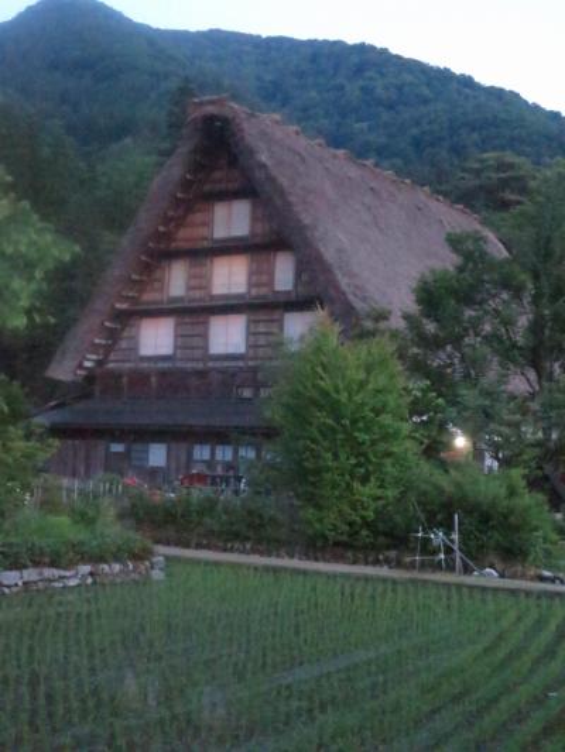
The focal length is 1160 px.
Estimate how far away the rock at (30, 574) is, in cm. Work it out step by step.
Edge pixels: (21, 577), (43, 577)
Real size ≈ 24.4 cm
Size in the image = 43 - 21 = 22 px
Distance = focal length * real size / size in the image = 1160 * 24.4 / 22 = 1286.5 cm
